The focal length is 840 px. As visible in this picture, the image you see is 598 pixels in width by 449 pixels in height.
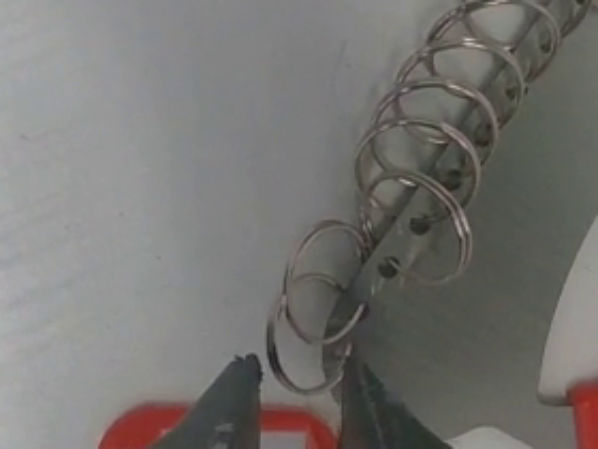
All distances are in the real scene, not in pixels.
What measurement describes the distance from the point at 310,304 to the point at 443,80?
48 mm

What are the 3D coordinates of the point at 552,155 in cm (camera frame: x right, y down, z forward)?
(4.8, -1.3, 15.9)

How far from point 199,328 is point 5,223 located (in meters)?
0.040

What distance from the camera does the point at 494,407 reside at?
0.173 m

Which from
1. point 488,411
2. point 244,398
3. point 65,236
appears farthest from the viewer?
point 488,411

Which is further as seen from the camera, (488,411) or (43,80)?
(488,411)

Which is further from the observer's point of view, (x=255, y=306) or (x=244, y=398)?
(x=255, y=306)

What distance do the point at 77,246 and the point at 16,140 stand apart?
21mm

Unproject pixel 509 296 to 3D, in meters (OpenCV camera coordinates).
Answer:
(0.042, 0.014, 0.166)

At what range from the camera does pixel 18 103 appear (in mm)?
142

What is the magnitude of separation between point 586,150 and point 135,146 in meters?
0.084

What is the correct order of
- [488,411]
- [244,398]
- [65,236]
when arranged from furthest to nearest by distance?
[488,411] > [65,236] > [244,398]

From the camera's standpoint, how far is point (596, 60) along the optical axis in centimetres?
15.5

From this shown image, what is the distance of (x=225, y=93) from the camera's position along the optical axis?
0.482ft

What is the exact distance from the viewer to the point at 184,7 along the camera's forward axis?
142mm

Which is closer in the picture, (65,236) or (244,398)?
(244,398)

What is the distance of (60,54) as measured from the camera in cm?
14.1

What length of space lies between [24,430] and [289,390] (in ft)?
0.171

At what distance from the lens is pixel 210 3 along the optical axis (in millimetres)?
142

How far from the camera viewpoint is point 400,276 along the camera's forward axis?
0.529ft

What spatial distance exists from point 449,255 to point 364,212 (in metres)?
0.019

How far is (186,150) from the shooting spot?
14.8 cm

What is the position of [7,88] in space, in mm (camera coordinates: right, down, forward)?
(-49, -23, 141)
